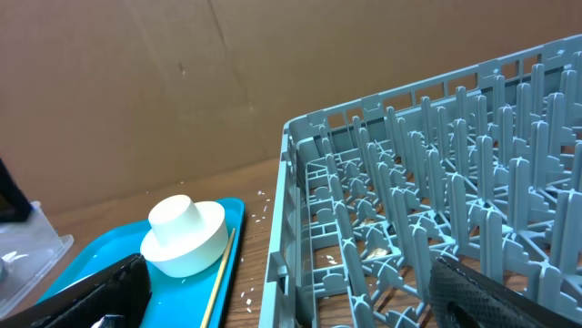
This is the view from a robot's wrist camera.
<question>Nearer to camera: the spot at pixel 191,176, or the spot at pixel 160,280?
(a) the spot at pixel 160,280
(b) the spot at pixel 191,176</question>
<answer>a</answer>
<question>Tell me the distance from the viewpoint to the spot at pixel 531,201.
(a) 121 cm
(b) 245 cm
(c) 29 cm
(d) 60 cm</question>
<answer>c</answer>
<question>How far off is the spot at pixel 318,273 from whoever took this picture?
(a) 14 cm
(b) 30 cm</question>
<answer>b</answer>
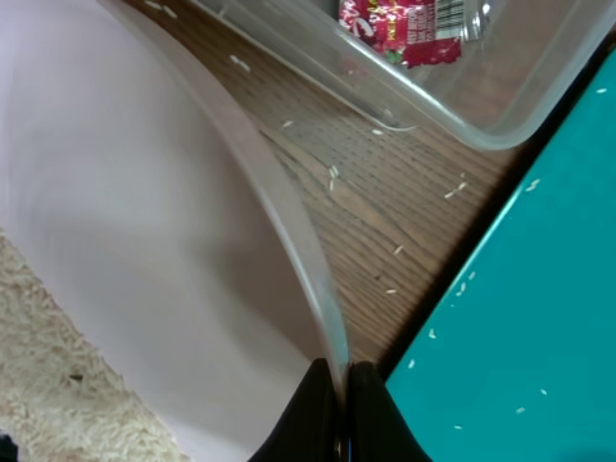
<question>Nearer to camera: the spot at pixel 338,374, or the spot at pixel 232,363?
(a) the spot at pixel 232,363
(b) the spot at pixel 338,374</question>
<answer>b</answer>
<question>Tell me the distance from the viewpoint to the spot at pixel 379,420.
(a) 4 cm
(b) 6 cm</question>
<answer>b</answer>
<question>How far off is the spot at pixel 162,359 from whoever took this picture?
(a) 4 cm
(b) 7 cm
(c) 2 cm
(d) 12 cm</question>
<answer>d</answer>
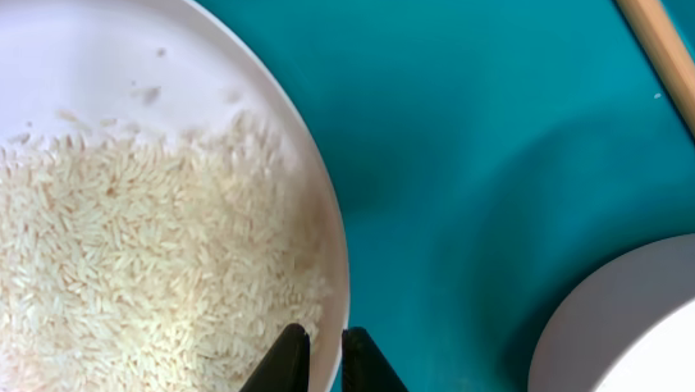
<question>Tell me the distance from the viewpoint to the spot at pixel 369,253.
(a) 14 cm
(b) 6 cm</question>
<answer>a</answer>
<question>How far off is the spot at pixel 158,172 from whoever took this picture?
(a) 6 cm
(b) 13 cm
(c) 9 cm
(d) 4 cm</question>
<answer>b</answer>
